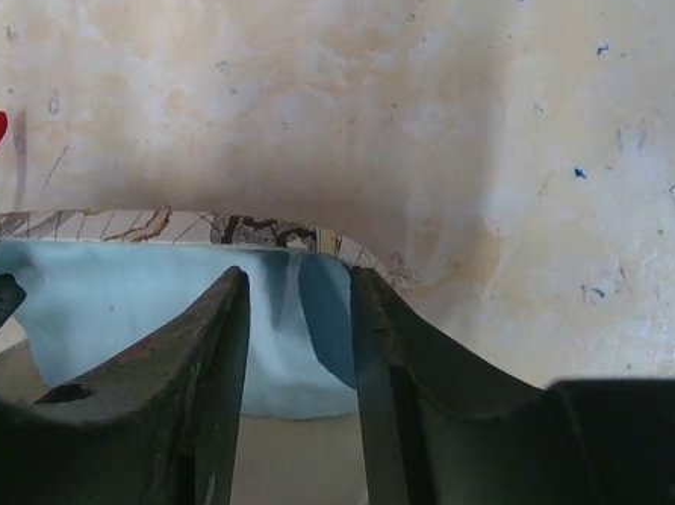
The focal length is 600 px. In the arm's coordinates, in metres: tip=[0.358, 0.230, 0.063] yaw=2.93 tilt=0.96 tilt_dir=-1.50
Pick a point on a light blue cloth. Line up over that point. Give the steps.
Light blue cloth: pixel (97, 298)
Where the gripper would land: (325, 273)
Gap right in the image ≈ -0.086 m
Gap up in the image ≈ -0.013 m
Image right, in the arm's axes = (cos(yaw), sin(yaw)) = (cos(2.93), sin(2.93)) = (-0.978, 0.210)
Image up, in the arm's axes = (-sin(yaw), cos(yaw)) = (-0.210, -0.978)
Move = gap right * image right + gap up * image up = -0.086 * (-0.978, 0.210) + (-0.013) * (-0.210, -0.978) = (0.087, -0.005) m
Target = tip + move = (0.358, 0.230) + (0.087, -0.005) = (0.445, 0.225) m
Length of the move = sqrt(0.087^2 + (-0.005)^2) = 0.087 m
Lined up before the move (within 0.02 m)? 0.087 >= 0.02, so no
